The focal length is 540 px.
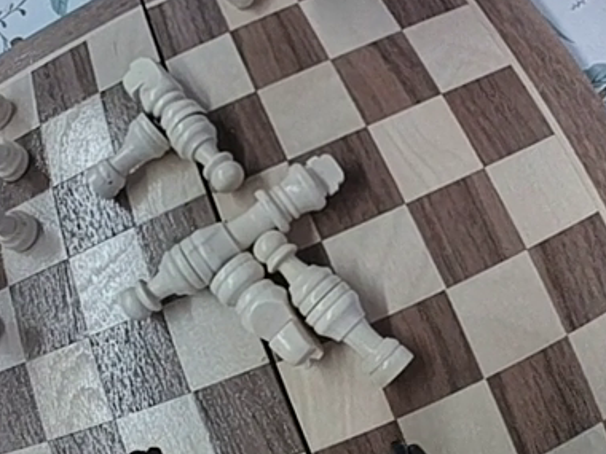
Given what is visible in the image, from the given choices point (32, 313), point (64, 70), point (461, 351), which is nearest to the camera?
point (461, 351)

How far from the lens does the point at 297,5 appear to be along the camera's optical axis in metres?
0.201

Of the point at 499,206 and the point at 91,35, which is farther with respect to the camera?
the point at 91,35

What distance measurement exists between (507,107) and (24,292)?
18.9cm

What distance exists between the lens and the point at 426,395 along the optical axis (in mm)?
157

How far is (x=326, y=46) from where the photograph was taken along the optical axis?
194 mm

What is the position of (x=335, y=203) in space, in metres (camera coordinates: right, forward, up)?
(0.011, 0.178, 0.008)

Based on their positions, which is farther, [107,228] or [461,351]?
[107,228]

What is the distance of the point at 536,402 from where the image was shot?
0.152 metres

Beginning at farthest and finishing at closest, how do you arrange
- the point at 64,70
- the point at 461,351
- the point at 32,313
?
the point at 64,70
the point at 32,313
the point at 461,351

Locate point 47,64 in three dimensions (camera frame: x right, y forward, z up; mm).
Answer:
(-112, 213, 71)

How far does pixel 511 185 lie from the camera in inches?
6.73

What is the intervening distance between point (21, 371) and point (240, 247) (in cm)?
9.8

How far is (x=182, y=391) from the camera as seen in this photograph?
168 mm

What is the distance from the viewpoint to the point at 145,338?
0.174 metres

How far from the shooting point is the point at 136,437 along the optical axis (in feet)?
0.544

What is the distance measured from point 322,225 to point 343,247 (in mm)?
10

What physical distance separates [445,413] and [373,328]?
35 millimetres

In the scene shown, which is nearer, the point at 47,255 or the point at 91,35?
the point at 47,255

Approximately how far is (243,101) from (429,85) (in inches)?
2.65

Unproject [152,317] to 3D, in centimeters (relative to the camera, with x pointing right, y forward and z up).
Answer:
(-5.0, 17.6, -3.1)

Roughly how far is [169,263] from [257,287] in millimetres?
28

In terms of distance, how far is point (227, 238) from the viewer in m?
0.162
